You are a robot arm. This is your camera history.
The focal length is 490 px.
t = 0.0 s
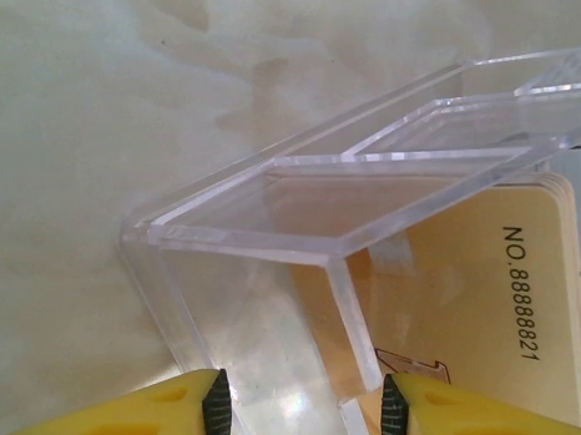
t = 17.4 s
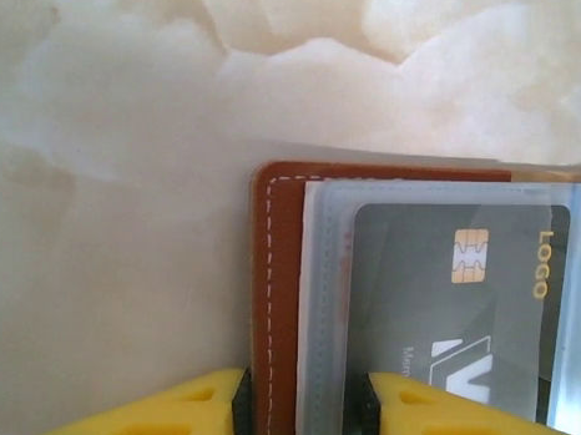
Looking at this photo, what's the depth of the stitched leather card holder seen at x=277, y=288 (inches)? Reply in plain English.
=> Around 3.5 inches.
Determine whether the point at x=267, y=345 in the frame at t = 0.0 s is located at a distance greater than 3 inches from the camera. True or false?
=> true
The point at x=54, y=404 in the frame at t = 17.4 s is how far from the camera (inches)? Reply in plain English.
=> It's 3.4 inches away.
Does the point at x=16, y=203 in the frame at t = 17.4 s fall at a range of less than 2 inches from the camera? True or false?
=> false
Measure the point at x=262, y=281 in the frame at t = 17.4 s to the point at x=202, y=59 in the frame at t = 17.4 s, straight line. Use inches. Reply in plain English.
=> About 1.6 inches, straight-line.
